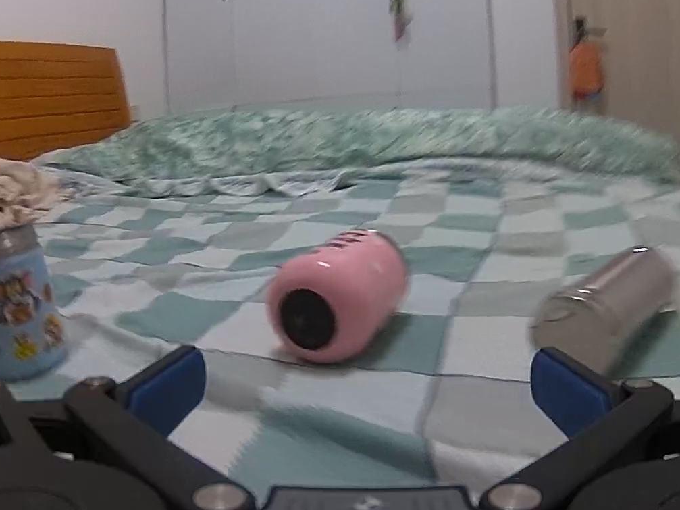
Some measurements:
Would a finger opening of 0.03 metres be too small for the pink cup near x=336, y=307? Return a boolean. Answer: true
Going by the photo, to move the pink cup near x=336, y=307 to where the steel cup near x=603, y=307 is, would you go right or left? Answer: right
